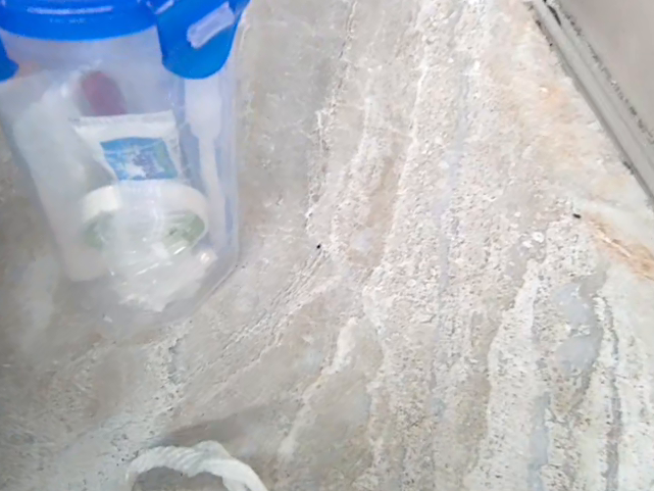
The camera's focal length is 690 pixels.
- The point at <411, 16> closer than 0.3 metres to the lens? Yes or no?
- no
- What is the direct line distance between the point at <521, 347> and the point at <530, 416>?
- 0.029 metres
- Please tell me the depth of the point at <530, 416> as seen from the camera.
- 0.272 metres
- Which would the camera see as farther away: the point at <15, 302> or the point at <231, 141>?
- the point at <15, 302>
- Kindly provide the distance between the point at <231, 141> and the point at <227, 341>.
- 0.084 metres
